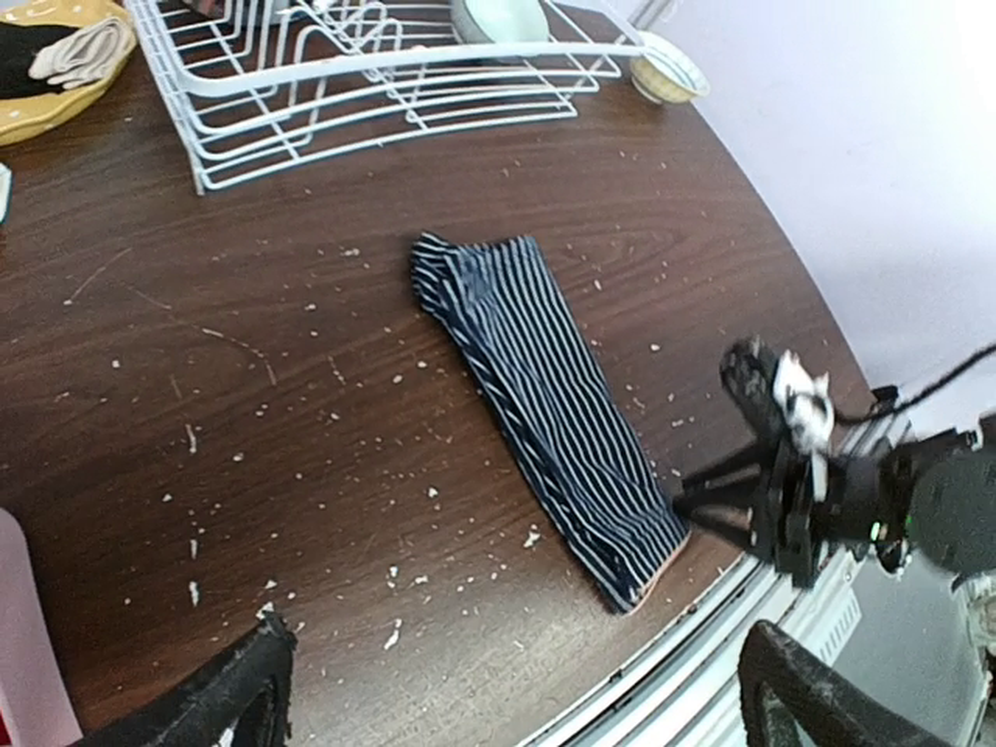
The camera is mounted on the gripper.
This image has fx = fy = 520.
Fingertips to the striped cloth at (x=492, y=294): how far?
27.9 cm

